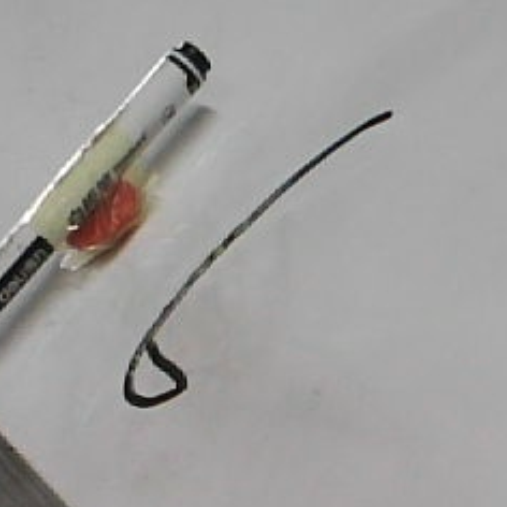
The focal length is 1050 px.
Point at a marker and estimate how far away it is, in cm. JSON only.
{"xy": [65, 211], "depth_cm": 35.7}
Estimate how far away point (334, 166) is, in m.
0.322
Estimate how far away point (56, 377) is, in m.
0.340
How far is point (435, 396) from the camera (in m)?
0.263
